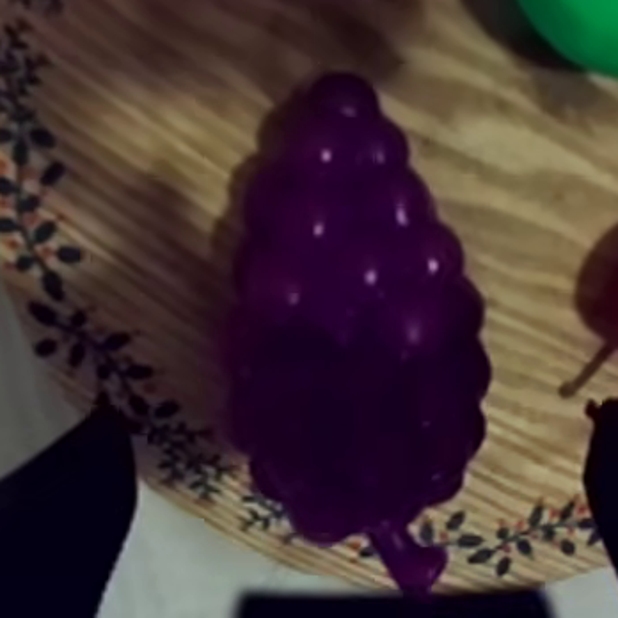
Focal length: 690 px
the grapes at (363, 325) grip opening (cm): 6.1
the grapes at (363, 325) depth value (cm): 15.6
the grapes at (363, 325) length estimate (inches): 4.2
